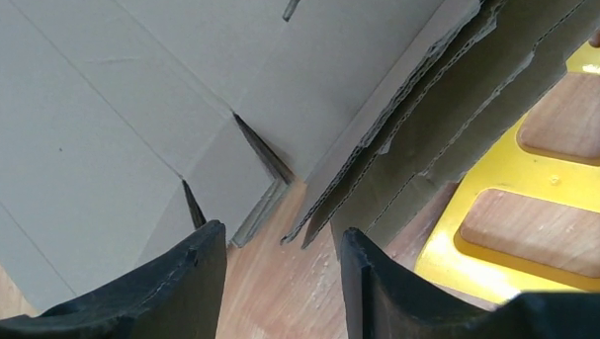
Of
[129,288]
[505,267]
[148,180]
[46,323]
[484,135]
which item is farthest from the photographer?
[148,180]

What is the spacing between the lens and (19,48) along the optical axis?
0.326 metres

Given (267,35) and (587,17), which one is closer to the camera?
(587,17)

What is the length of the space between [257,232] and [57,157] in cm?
18.3

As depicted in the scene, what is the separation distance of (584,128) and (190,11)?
210 mm

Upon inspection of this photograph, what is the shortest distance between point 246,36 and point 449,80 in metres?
0.125

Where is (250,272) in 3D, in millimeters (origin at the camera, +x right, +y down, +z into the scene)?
(-33, 69, 281)

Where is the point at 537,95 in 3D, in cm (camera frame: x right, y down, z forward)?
(8.4, -2.6, 14.9)

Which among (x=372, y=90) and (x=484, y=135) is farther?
(x=372, y=90)

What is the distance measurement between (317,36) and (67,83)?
202 mm

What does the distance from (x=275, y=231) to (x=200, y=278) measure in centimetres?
15.2

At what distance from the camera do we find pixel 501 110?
152 mm

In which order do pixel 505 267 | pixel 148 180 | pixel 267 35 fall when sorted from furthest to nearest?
1. pixel 148 180
2. pixel 267 35
3. pixel 505 267

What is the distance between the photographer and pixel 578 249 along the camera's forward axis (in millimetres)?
187

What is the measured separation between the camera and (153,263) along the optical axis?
10.3 centimetres

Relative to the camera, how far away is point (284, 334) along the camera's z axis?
0.279 meters

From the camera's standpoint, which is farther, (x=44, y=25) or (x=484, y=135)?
(x=44, y=25)

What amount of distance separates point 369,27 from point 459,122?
7.6cm

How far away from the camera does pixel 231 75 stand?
0.801ft

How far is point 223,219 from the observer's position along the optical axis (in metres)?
0.244

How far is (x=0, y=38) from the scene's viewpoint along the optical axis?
33.4 cm

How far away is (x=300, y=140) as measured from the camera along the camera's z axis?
23.0cm

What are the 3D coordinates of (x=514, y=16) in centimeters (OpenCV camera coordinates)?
(7.0, -5.0, 13.8)
